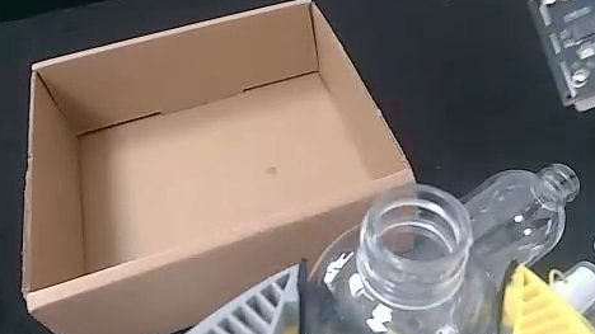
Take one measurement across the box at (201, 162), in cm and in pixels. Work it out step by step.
Real size ≈ 16.6 cm
Endpoints: (25, 226), (373, 101)
Size in pixels = √((373 - 25)² + (226 - 101)²) = 370 px
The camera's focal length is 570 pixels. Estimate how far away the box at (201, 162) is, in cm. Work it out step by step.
Distance from the camera = focal length · real size / size in pixels = 570 · 16.6 / 370 = 25.6 cm
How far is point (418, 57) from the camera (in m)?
0.383
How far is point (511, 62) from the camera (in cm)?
37.0
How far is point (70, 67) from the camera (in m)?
0.319
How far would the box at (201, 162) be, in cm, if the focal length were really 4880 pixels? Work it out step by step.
Distance from the camera = focal length · real size / size in pixels = 4880 · 16.6 / 370 = 218.9 cm
